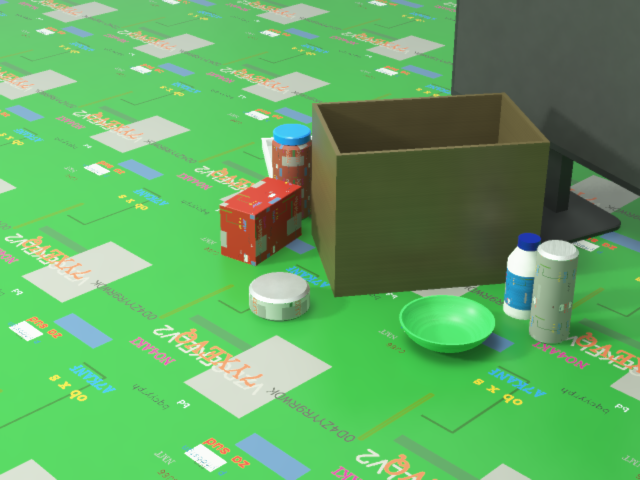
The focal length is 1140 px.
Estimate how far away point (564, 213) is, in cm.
186.0
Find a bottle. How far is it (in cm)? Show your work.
Location: (521, 277)
Endpoints: (515, 317), (526, 233)
Size in the image = √((526 - 515)² + (317 - 233)²) = 85 px
Real size ≈ 12.0 cm
Depth = focal length · real size / size in the image = 1140 · 12.0 / 85 = 160.9 cm
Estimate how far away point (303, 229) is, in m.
1.82
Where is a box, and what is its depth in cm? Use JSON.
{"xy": [260, 220], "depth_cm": 169.2}
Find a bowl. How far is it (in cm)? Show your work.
Location: (447, 323)
Endpoints: (401, 324), (494, 324)
Size in the image = 494 - 401 = 93 px
Real size ≈ 12.4 cm
Depth = focal length · real size / size in the image = 1140 · 12.4 / 93 = 152.0 cm
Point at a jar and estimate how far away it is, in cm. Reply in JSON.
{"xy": [294, 160], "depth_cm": 179.4}
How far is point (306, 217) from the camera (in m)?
1.85
